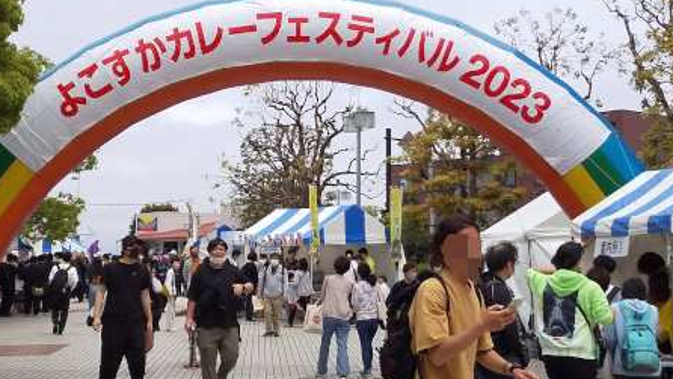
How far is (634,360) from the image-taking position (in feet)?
26.7

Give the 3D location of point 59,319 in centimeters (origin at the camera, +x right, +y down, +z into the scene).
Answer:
(-548, 256, 2145)

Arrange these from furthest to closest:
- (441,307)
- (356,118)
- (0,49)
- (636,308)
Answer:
(356,118) > (0,49) > (636,308) > (441,307)

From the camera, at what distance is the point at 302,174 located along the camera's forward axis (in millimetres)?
43802

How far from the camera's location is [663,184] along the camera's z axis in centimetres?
1034

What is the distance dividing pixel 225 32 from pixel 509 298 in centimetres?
646

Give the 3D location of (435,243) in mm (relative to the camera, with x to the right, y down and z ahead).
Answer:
(449, 246, 4948)

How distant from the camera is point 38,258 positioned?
29.8 meters

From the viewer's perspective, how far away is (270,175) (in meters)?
48.7

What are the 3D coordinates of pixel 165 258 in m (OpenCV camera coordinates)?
(-6.25, 2.53, 39.56)

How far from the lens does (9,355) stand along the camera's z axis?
1670cm

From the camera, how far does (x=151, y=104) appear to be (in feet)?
41.1

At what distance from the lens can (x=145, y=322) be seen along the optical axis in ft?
35.3

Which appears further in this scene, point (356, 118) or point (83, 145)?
point (356, 118)

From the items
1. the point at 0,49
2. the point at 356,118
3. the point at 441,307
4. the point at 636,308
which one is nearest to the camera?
the point at 441,307

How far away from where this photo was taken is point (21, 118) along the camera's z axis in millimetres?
11979

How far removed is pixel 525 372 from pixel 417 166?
30041 mm

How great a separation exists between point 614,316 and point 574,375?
749 millimetres

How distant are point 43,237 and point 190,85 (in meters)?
20.1

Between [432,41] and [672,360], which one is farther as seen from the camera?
[432,41]

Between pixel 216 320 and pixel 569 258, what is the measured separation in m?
4.30

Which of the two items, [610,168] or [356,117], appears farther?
[356,117]

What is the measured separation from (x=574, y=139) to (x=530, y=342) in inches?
149
